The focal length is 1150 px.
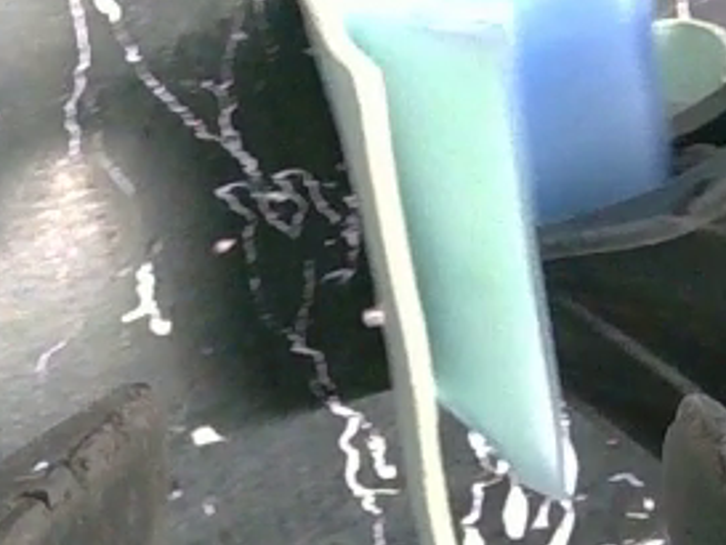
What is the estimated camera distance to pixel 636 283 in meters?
0.207

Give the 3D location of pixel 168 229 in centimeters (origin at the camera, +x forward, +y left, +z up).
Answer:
(23.6, 3.9, 0.9)

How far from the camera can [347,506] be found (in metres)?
0.281

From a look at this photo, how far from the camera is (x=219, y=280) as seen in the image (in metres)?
0.245

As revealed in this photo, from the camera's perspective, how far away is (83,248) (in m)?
0.228

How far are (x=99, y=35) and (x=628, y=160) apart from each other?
10.2 cm

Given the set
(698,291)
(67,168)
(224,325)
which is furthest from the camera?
(224,325)

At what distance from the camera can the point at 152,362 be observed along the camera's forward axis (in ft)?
0.797

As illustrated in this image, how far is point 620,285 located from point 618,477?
13.7cm

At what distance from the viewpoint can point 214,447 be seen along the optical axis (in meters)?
0.257

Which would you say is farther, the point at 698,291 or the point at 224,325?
the point at 224,325

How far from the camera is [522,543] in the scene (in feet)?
1.040

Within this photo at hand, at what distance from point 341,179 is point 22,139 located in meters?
0.070

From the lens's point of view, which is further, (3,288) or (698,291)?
(3,288)

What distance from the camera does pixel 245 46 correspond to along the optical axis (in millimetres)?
234

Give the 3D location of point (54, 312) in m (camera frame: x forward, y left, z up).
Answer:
(0.229, 0.060, -0.008)

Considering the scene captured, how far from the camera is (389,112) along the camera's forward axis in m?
0.227

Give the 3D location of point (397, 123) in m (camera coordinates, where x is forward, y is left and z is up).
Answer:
(0.227, -0.007, 0.029)

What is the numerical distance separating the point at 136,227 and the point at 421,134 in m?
0.060

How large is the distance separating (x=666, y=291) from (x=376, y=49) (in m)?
0.072

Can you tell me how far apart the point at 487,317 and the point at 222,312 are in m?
0.060

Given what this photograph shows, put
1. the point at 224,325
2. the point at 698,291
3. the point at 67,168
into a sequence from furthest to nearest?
the point at 224,325 → the point at 67,168 → the point at 698,291
